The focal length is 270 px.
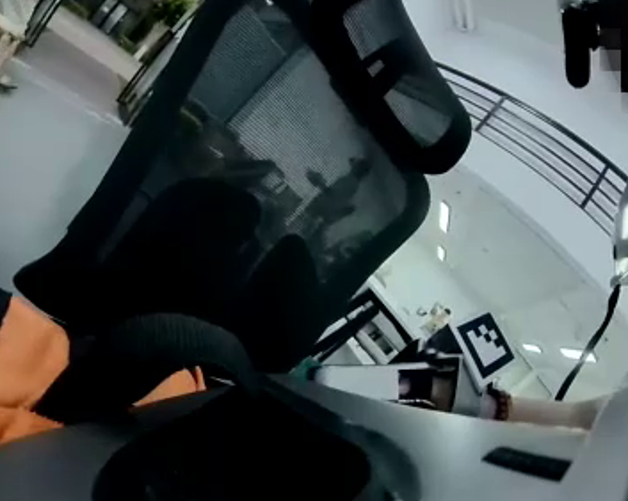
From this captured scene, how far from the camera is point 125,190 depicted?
230 mm

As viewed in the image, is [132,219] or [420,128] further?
[420,128]

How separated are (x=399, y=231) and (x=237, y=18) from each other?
44.4 centimetres

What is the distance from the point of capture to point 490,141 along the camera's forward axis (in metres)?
2.939

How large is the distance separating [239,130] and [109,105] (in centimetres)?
348.7

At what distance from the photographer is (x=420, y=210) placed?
535mm

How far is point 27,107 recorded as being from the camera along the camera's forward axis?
1097 millimetres

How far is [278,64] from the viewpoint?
284mm

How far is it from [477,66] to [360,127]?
4.432m

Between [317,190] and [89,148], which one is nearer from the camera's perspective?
[317,190]

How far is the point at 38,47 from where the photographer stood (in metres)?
1.566

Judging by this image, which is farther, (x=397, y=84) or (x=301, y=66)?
(x=397, y=84)

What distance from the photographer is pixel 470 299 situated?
21.712 ft

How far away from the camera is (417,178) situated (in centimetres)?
51.2

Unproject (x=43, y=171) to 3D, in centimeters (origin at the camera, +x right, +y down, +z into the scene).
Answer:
(-149.8, -45.5, 99.7)

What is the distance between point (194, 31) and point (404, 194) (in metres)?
0.439

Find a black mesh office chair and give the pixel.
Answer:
(269, 127)

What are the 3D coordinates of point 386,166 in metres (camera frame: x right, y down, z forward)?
(0.133, -0.149, 0.473)
